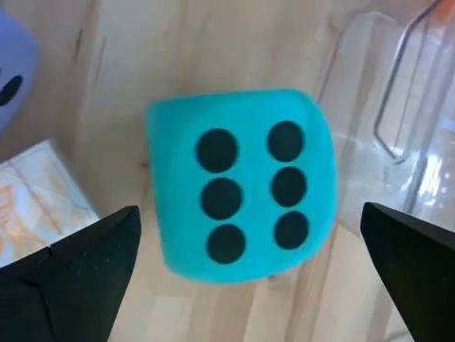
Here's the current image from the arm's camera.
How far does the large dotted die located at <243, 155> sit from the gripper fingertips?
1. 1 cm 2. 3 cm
2
